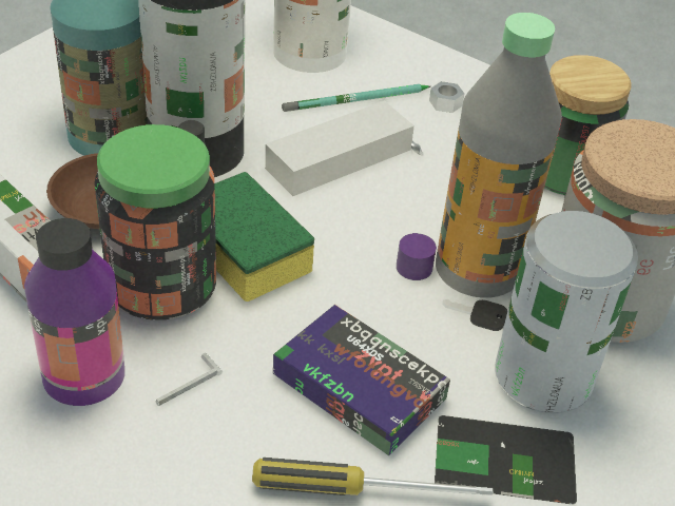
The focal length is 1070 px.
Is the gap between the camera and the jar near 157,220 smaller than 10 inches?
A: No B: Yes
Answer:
A
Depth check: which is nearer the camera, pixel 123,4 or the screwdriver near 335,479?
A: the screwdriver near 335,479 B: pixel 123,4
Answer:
A
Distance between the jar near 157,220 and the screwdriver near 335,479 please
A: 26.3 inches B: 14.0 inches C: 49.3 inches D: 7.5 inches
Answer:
D
